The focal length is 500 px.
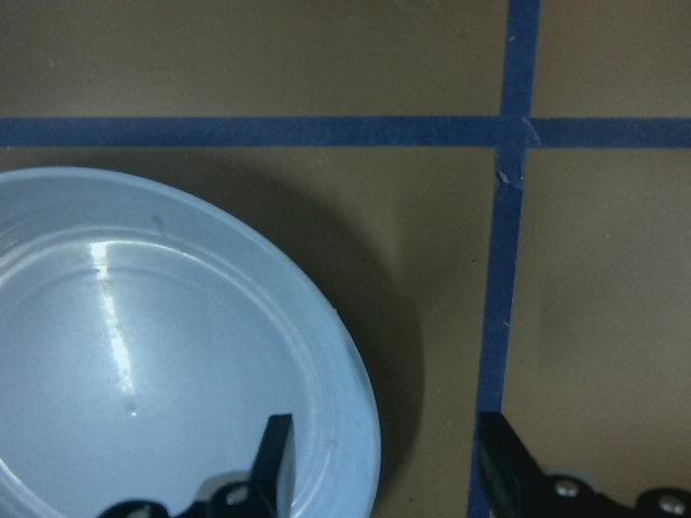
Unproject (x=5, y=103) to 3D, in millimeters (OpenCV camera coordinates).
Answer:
(-120, -55, 175)

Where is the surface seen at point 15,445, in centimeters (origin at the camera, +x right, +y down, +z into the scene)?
(-13.9, 7.8, 20.9)

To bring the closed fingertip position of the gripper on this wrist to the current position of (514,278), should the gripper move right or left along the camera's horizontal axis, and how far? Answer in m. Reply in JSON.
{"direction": "right", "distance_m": 0.049}

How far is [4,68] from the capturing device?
0.17 meters

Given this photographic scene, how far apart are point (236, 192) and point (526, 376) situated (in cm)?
12.9

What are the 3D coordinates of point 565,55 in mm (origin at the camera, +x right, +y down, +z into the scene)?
(70, -65, 161)

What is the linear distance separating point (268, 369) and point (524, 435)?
105 mm

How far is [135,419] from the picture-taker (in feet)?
0.67

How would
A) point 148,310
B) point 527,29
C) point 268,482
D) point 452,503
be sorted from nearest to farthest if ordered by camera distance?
1. point 268,482
2. point 527,29
3. point 148,310
4. point 452,503

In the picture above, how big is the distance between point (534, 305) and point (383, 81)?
9.7cm

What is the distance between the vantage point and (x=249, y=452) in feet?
0.67

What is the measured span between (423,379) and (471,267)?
4.8cm

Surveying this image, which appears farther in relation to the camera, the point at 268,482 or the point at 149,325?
the point at 149,325

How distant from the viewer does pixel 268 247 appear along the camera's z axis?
171mm

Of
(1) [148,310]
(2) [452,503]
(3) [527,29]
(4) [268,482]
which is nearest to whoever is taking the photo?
(4) [268,482]

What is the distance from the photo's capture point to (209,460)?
20.7 cm

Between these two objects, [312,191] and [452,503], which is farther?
[452,503]

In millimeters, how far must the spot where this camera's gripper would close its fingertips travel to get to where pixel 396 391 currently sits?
39

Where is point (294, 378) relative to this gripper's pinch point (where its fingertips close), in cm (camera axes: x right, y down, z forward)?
(-3.2, -1.2, 3.3)

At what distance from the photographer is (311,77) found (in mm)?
167

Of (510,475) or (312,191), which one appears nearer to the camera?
(510,475)

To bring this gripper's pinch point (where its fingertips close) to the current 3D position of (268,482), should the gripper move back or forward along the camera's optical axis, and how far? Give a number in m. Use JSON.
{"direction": "back", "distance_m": 0.044}

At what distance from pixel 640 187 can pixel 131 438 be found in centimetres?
21.6

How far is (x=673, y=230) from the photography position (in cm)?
17.4

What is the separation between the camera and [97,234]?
0.18 m

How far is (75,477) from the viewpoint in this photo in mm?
213

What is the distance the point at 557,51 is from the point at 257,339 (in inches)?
5.65
